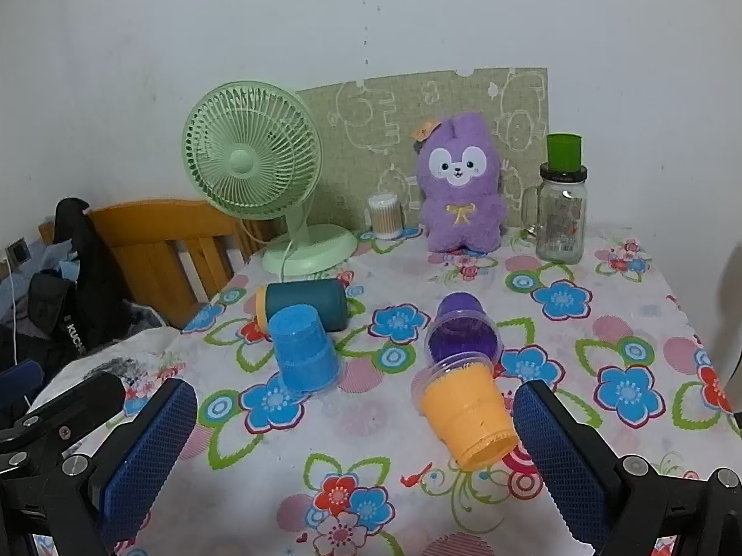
Carrying the orange cup located at (470, 421) to the blue cup located at (304, 349) means a horizontal move to the left in the frame.
Pushing the teal cup located at (304, 312) to the orange cup located at (470, 421) moves it, in depth from the camera, closer
Which way the orange cup located at (470, 421) moves to reach the teal cup located at (304, 312), left or right in the image: left.
Toward the teal cup located at (304, 312), the orange cup located at (470, 421) must move in the image in this vertical direction: up.
